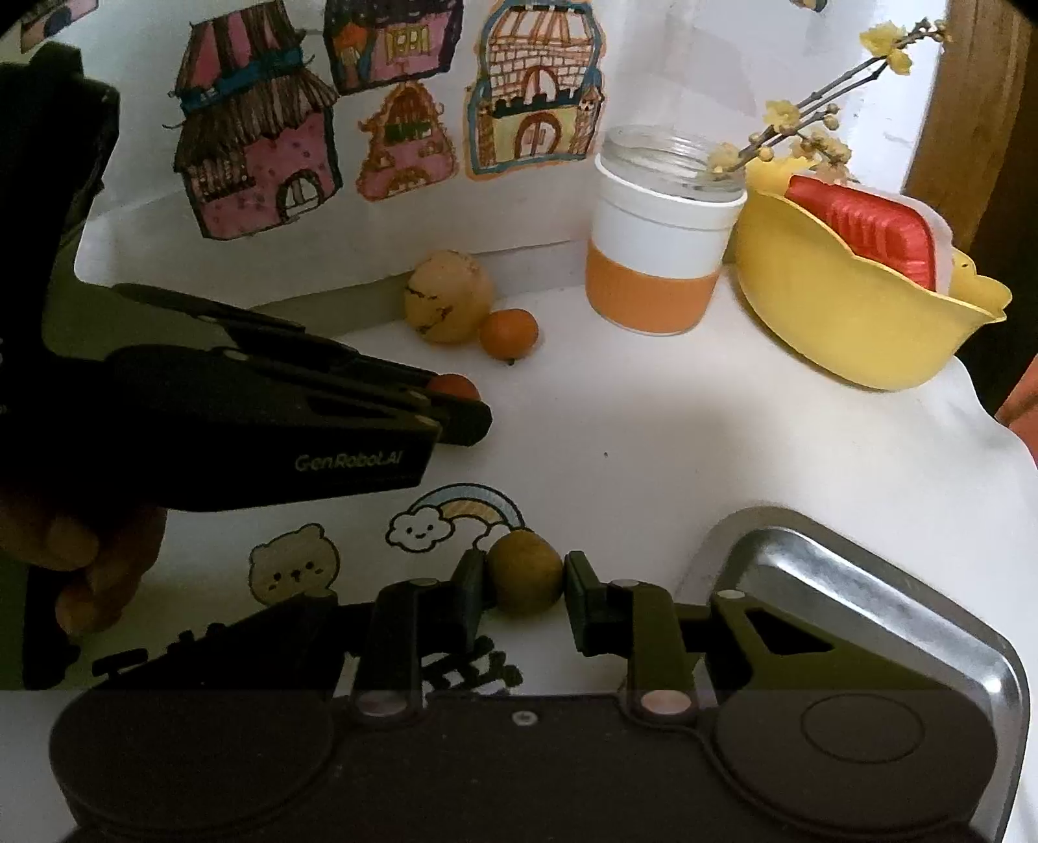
Input: Hey, quick question: would the orange at 508,334 be narrow enough for the gripper if the fingers open to 60 mm?
Options: No | Yes
Output: Yes
Input: With respect to the picture, does the pale fruit at 448,297 head down or up to reach the small olive-brown fruit at 525,579?
Options: up | down
Output: down
Input: Which direction, right or left, would a robot push the orange at 508,334 to get it to the metal tray at 908,596?
Options: left | right
Output: right
